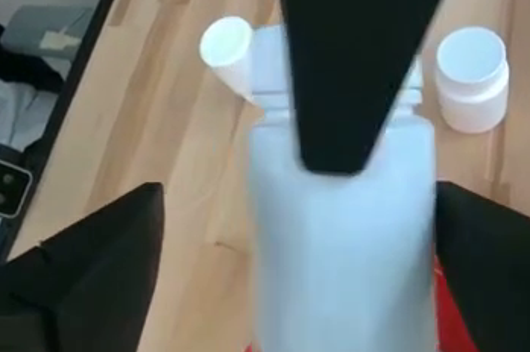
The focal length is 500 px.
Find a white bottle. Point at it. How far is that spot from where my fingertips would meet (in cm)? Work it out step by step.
Where the fingertips would meet: at (311, 207), depth ≈ 10.9 cm
White bottle: at (343, 251), depth ≈ 8.7 cm
Forward = object depth - fingertip depth = 8.7 - 10.9 = -2.2 cm
Right of the fingertips ≈ 0.4 cm
Down from the fingertips ≈ 0.4 cm
Distance = sqrt(forward^2 + right^2 + down^2) = sqrt((-2.2)^2 + 0.4^2 + 0.4^2) = 2.3 cm
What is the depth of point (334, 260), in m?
0.087
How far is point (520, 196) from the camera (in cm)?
29.6
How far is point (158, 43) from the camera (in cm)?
46.5
